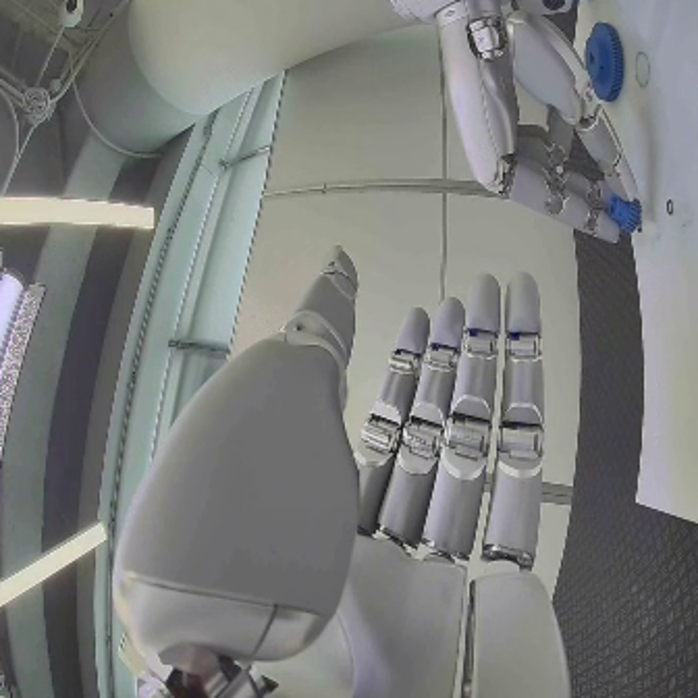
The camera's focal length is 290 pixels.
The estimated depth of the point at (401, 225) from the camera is 105.0 cm.
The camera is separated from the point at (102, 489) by 110.3 cm.
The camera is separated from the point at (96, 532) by 85.5 cm.
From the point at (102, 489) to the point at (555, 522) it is 213.8 cm.
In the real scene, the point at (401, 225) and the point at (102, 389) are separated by 174.0 cm, point to point.
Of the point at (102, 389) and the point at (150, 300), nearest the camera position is the point at (102, 389).
